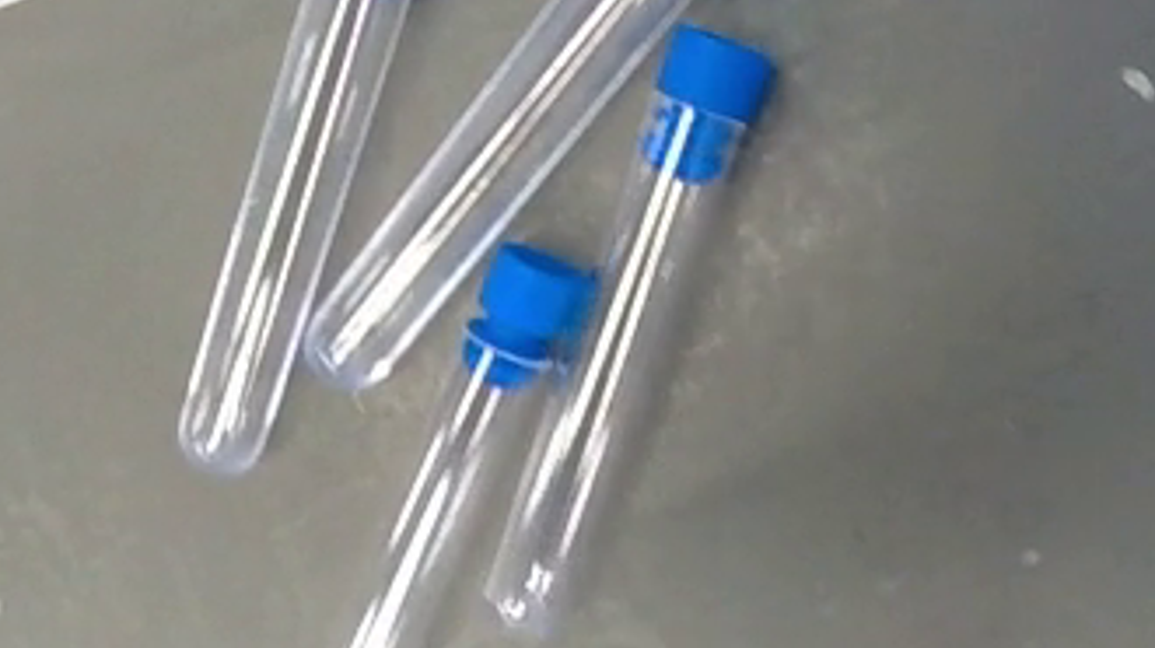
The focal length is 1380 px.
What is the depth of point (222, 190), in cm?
19.5
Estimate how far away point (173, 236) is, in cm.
19.9
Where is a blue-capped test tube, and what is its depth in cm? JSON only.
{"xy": [348, 26], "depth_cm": 18.2}
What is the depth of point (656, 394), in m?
0.19
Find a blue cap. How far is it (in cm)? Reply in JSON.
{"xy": [533, 302], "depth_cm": 18.1}
